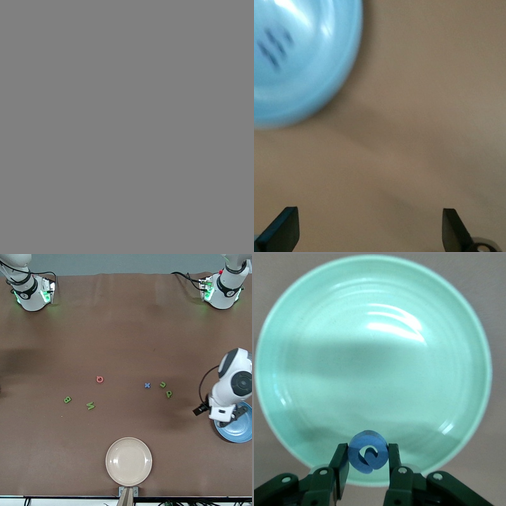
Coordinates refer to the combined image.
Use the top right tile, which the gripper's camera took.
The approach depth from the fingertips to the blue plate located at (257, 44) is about 8 cm.
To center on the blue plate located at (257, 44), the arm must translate left.
